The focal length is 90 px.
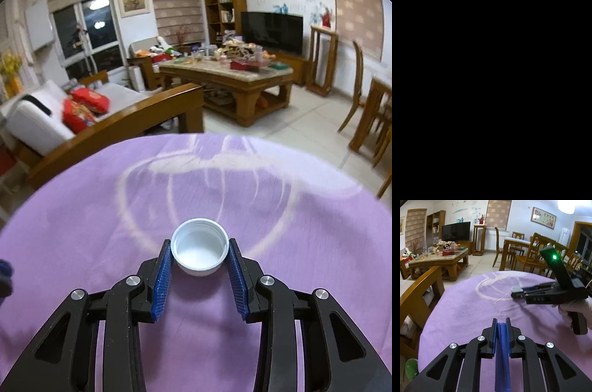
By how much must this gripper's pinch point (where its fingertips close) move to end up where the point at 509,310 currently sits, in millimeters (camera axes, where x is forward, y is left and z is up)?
(90, -26, 4)

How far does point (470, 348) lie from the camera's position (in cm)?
6.4

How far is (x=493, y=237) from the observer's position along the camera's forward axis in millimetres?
2925

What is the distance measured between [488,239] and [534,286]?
3.484 meters

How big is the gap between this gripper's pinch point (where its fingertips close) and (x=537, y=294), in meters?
0.084

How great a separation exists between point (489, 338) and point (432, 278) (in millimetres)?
835

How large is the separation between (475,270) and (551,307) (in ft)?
6.464

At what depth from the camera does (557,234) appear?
95.75 inches

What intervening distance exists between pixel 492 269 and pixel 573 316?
2.112 meters

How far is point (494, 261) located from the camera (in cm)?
215.8

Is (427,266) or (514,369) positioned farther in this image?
(427,266)

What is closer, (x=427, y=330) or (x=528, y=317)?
(x=427, y=330)

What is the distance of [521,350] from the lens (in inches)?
2.57

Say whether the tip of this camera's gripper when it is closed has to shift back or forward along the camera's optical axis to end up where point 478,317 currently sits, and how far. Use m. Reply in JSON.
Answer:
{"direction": "forward", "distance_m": 0.066}

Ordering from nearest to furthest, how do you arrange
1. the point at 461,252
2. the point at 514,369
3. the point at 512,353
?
the point at 512,353
the point at 514,369
the point at 461,252

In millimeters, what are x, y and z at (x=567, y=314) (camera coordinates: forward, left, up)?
(152, -158, -40)

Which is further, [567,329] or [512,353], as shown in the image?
[567,329]

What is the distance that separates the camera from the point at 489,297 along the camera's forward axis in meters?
0.246

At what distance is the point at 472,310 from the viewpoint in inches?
8.16

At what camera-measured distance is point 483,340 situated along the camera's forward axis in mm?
75

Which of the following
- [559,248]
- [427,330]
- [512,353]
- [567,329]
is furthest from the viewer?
[559,248]

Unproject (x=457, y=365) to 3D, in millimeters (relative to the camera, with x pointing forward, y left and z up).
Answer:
(52, 32, -54)

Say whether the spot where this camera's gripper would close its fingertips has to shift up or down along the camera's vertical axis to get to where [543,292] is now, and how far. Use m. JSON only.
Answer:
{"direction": "up", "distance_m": 0.046}

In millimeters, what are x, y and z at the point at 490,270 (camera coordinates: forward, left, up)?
(2067, 129, 588)

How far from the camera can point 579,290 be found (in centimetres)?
10.3

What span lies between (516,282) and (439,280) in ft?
2.614

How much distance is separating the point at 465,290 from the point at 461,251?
5.909 ft
